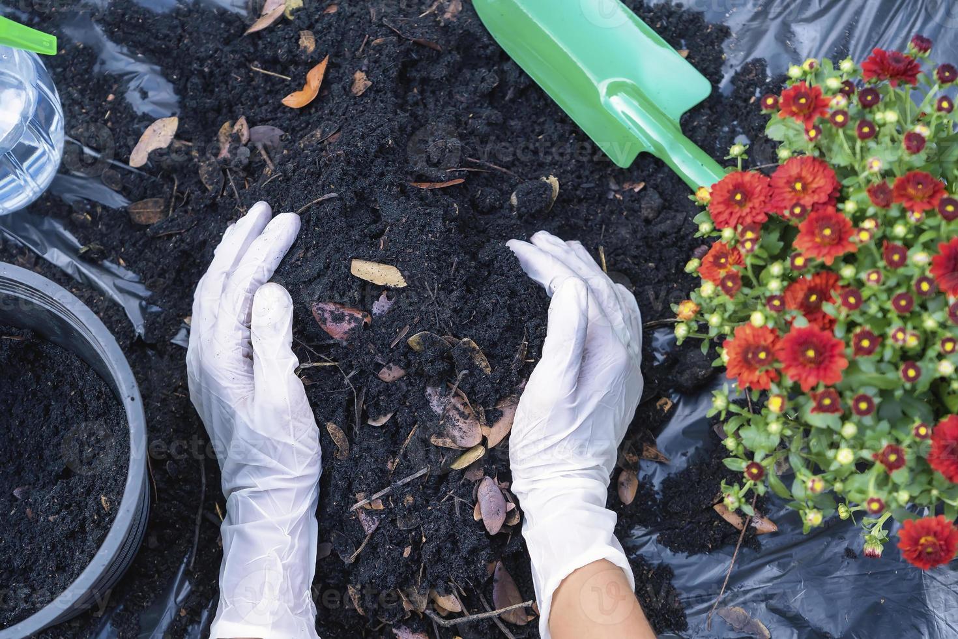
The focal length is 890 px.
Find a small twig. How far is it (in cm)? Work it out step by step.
Position in the image: (730, 567)
Opposite edges: (706, 628), (757, 495)
Size in the image = sqrt((757 - 706)^2 + (628 - 495)^2) = 142 px
True size: about 10.5 cm
Depth = focal length * true size / size in the image = 890 * 10.5 / 142 = 65.8 cm
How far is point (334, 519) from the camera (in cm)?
64.8
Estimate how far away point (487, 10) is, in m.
0.749
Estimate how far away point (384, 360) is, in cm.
63.4
